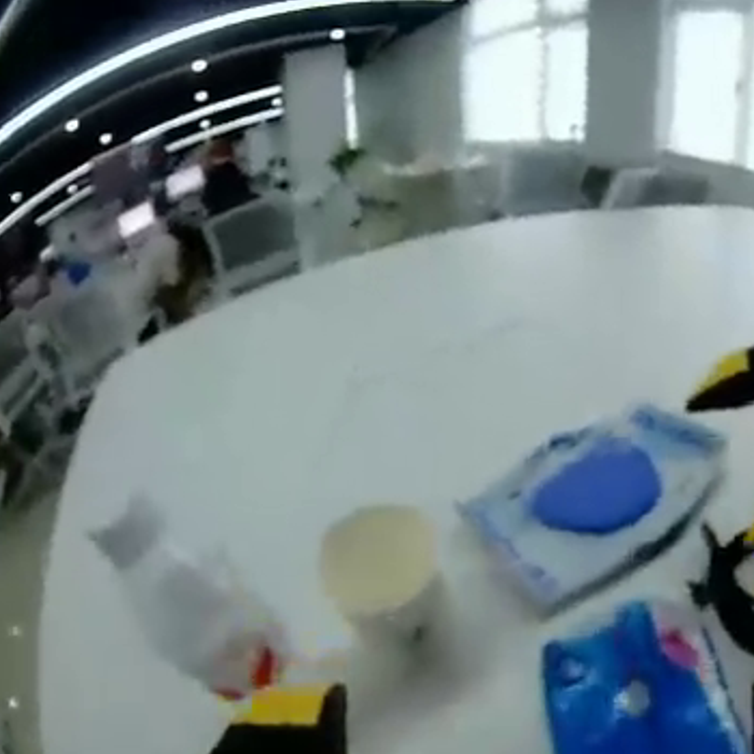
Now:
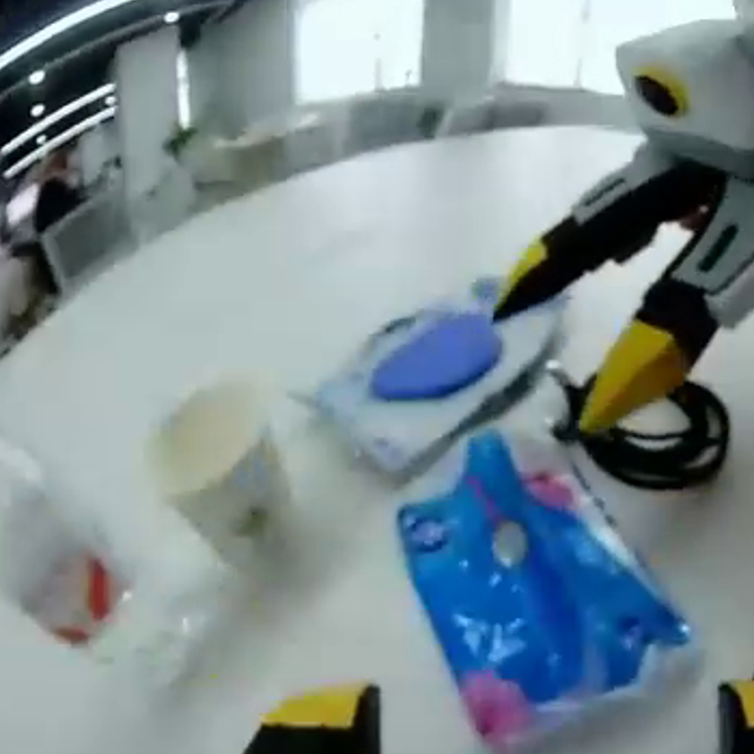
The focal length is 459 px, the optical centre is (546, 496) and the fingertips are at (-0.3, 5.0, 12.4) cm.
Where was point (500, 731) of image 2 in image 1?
out of view
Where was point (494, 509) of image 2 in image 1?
[630, 667]
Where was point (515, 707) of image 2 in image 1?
out of view
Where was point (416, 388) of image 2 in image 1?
[576, 521]
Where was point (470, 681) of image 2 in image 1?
out of view
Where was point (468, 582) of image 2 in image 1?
[595, 720]
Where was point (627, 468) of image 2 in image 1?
[749, 635]
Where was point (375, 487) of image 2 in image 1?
[524, 614]
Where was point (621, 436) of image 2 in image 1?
[749, 603]
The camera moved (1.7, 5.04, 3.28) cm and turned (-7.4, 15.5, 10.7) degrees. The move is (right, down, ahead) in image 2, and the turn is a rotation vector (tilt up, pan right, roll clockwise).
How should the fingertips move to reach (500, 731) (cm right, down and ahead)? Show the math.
Match in image 1: out of view, so can't triangulate
Depth ≈ 16.1 cm
Right of the camera ≈ -1.8 cm
Down from the camera ≈ 9.2 cm
From the fingertips = (right, down, depth) − fingertips = (-1.8, 9.2, 16.1) − (-0.3, 5.0, 12.4) = (-1.5, 4.2, 3.7) cm
Would the fingertips close on that exact spot? no
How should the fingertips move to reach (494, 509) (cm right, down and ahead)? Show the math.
Match in image 1: (630, 667)
Lens distortion: too large to triangulate
Depth ≈ 20.7 cm
Right of the camera = (x − centre x) × depth / focal length = (494 − 546) × 20.7 / 459 = -2.3 cm
Down from the camera = (y − centre y) × depth / focal length = (509 − 496) × 20.7 / 459 = 0.6 cm
From the fingertips = (right, down, depth) − fingertips = (-2.3, 0.6, 20.7) − (-0.3, 5.0, 12.4) = (-2.0, -4.4, 8.3) cm
Would the fingertips close on that exact spot? no
